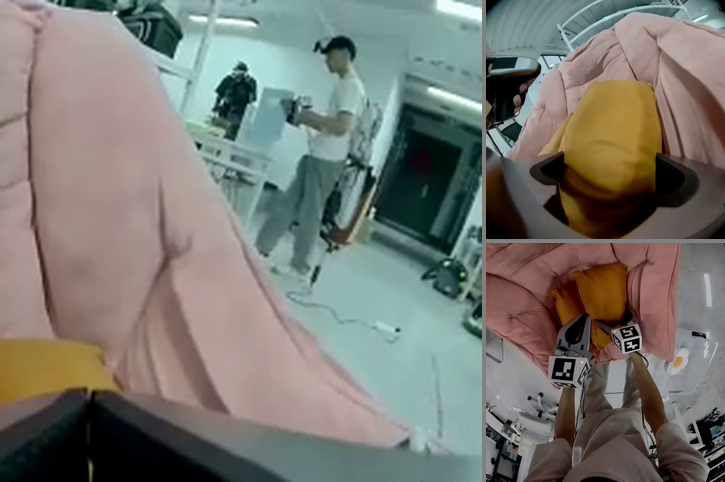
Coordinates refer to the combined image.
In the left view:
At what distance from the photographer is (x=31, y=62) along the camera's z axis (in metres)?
0.291

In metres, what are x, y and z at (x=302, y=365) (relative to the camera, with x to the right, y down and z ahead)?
(0.057, 0.108, 0.326)

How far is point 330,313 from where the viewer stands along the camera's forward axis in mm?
2447

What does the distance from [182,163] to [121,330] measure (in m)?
0.174

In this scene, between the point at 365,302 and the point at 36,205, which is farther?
the point at 365,302

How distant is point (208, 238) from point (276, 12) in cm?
611.2

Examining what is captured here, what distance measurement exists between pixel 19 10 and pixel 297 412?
459 millimetres

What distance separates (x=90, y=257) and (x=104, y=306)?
4.7cm

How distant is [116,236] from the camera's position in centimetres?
30.9

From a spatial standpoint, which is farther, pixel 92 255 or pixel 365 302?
pixel 365 302

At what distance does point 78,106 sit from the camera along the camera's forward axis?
31.3 cm

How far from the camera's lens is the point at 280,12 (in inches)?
207.26

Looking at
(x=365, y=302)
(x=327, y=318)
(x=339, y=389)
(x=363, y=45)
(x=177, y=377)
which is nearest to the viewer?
(x=177, y=377)

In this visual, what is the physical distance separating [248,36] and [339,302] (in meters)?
4.612

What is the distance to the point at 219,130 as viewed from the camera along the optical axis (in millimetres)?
2562

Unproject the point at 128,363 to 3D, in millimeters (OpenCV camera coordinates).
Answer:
(-95, 113, 306)

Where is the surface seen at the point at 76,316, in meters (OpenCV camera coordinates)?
(-0.144, 0.072, 0.298)

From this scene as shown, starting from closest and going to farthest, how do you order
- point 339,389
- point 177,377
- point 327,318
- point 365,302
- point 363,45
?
point 177,377
point 339,389
point 327,318
point 365,302
point 363,45

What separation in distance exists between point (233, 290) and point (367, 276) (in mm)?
3988

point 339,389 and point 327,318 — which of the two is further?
point 327,318

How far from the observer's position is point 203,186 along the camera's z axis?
14.26 inches

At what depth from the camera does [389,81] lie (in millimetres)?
5012

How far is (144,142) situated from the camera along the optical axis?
337 mm
